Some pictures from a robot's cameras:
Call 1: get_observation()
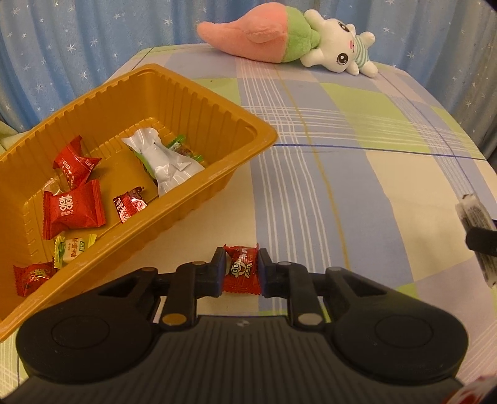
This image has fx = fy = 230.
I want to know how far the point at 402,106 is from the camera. 350 millimeters.
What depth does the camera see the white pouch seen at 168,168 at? 200 millimeters.
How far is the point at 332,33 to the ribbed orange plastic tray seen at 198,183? 420 millimeters.
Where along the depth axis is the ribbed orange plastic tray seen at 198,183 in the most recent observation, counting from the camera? 139 millimeters.
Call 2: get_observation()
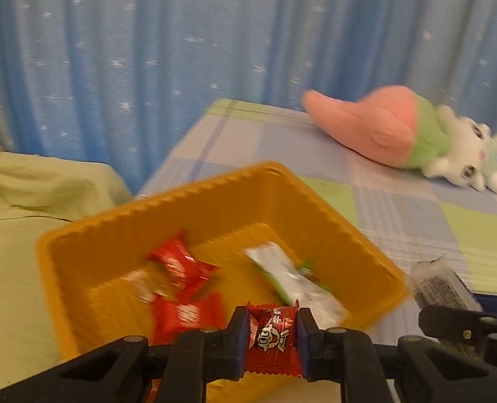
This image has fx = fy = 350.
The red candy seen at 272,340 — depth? 142 millimeters.
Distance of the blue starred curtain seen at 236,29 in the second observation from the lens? 670 millimeters.
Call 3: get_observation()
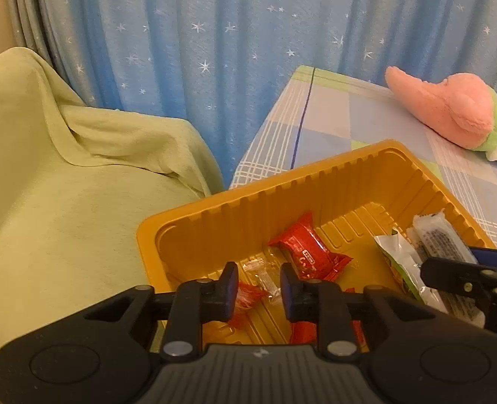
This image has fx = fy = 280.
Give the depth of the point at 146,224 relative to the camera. 191 millimeters.
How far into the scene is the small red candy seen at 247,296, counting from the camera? 208 millimeters.
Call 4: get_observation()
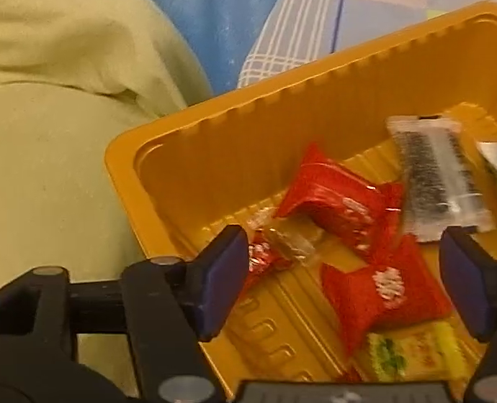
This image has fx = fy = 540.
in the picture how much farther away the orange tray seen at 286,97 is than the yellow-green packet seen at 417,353 38 millimeters.
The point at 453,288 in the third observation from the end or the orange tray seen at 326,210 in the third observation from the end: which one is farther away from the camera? The orange tray seen at 326,210 in the third observation from the end.
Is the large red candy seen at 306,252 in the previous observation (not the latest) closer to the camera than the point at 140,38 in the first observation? Yes.
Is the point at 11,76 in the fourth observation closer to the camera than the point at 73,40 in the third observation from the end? No.
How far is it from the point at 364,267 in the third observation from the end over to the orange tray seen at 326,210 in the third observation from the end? 69 millimeters.
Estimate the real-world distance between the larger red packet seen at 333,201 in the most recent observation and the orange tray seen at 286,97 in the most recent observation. 60 millimeters.
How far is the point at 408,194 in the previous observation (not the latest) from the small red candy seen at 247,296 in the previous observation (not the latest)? 194 millimeters.
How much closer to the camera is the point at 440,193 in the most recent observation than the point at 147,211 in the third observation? 431 millimeters.
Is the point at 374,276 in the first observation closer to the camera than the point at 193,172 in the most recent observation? Yes.
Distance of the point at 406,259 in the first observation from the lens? 175 millimeters.
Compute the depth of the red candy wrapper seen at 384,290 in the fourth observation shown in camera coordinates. 247 millimeters.
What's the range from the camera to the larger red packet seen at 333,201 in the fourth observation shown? 278 millimeters.
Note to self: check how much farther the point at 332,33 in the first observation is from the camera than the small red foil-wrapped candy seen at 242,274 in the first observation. 188 millimeters.
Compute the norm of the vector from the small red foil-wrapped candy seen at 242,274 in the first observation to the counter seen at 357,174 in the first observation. 172 millimeters.
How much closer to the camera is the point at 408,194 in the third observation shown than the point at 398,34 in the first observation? 197 millimeters.
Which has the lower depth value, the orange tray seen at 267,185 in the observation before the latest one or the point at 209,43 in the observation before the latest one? The orange tray seen at 267,185 in the observation before the latest one.
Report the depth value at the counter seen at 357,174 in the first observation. 237 millimeters.
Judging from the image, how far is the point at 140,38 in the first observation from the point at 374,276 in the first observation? 761 millimeters.
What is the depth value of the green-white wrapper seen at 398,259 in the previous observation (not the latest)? 222 millimeters.
